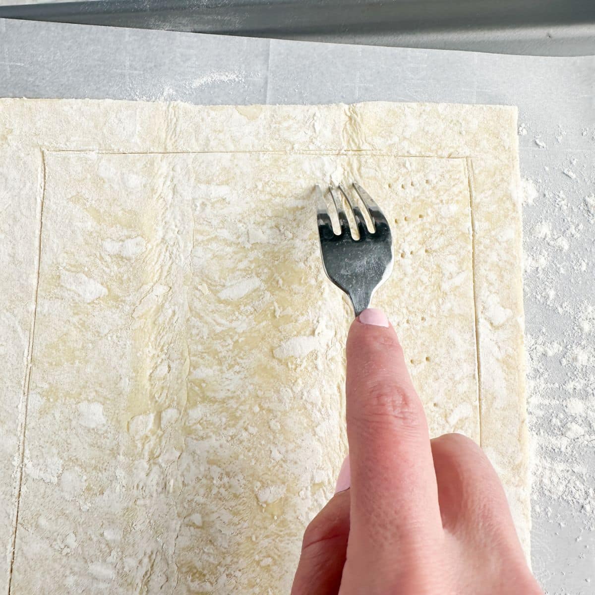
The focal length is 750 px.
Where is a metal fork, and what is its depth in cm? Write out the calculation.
Position in the image: (351, 251)
Edges: (340, 184), (368, 307)
Apparent size = sqrt((368 - 340)^2 + (307 - 184)^2) = 126 px
Physical size: about 4.6 cm
Distance from the camera = focal length * physical size / apparent size = 750 * 4.6 / 126 = 27.4 cm
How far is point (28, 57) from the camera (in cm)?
32.8
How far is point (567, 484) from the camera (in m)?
0.307
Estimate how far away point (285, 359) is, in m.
0.294
